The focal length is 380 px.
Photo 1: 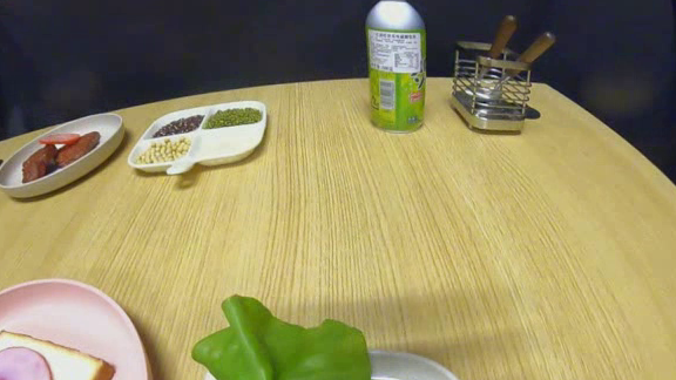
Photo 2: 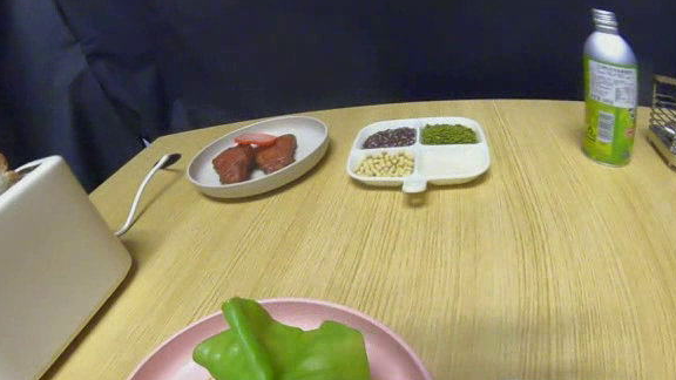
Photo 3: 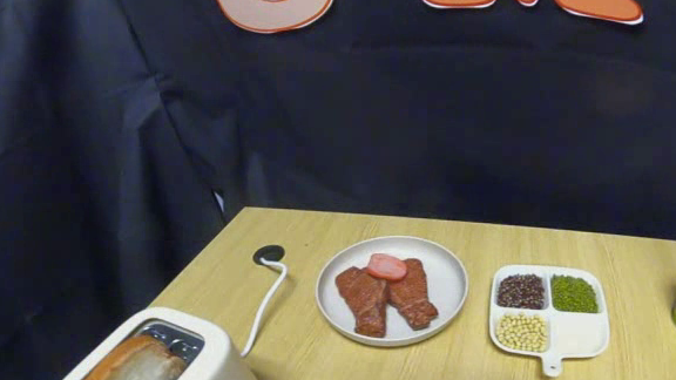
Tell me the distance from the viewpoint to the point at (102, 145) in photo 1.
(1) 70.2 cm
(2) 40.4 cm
2
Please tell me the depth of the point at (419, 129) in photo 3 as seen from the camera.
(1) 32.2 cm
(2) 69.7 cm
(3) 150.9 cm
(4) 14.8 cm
2
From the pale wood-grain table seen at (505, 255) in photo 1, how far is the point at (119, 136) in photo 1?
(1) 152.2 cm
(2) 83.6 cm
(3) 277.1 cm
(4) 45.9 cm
4
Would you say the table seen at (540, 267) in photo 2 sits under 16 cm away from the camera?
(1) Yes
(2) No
2
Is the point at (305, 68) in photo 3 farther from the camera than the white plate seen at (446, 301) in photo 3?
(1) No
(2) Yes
2
